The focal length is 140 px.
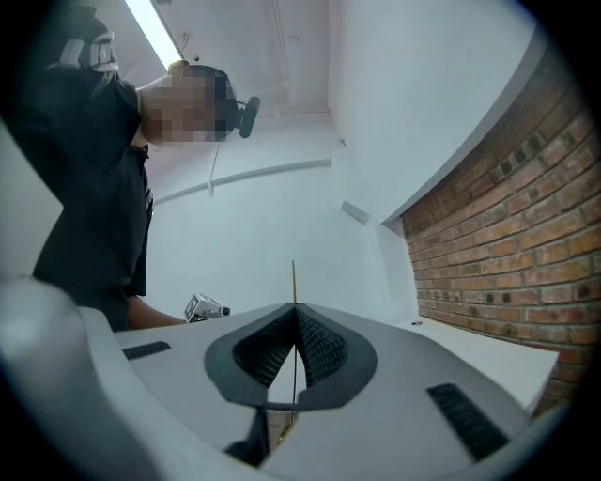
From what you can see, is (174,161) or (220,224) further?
(174,161)

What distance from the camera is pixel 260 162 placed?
1364 millimetres

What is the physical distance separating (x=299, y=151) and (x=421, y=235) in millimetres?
1317

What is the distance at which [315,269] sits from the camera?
1039 millimetres

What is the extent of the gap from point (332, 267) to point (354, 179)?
0.740m

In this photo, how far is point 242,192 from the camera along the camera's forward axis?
1.313m

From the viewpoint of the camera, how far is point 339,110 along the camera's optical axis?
1.201 meters

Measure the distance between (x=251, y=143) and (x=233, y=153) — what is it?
9.75 inches

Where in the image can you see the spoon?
(293, 283)

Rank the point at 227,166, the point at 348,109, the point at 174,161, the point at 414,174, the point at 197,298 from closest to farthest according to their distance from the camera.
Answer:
the point at 197,298, the point at 414,174, the point at 348,109, the point at 227,166, the point at 174,161

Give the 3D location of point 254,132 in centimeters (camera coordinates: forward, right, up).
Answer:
(153.7, -55.5, 132.4)

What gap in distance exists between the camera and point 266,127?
1.548 m

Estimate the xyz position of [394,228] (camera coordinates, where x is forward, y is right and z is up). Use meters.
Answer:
(0.891, 0.688, 0.052)

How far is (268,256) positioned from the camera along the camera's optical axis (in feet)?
3.635

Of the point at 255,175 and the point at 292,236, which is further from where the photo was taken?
the point at 255,175

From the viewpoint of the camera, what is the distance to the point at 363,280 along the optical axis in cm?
96.8

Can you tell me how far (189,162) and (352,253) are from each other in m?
2.312

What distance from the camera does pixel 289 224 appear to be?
3.820ft
